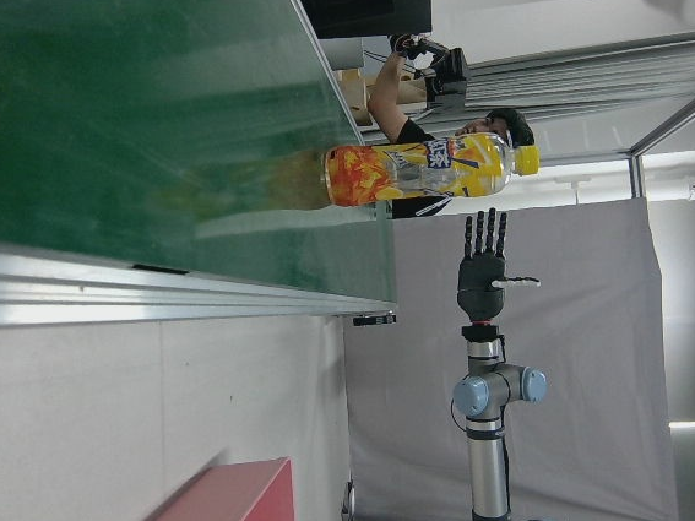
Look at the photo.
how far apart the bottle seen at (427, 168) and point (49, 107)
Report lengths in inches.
17.7 inches
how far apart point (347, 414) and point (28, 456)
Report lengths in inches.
55.1 inches
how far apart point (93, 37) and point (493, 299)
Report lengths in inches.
48.7 inches
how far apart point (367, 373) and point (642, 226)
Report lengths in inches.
36.8 inches
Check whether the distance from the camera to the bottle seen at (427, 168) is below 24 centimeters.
nope
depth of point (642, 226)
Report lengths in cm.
166.5 centimeters
